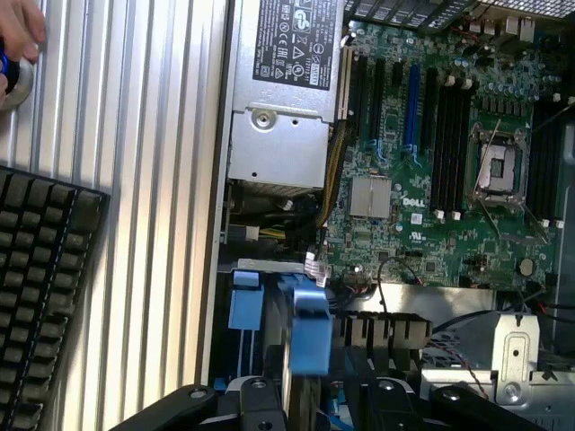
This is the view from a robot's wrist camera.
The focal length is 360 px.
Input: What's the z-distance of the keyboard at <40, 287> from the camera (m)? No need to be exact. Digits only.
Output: 0.33
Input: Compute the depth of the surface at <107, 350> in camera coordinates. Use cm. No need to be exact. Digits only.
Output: 37
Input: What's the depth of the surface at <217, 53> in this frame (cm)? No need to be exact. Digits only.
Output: 38
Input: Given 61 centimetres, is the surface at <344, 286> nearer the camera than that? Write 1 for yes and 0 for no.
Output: 1
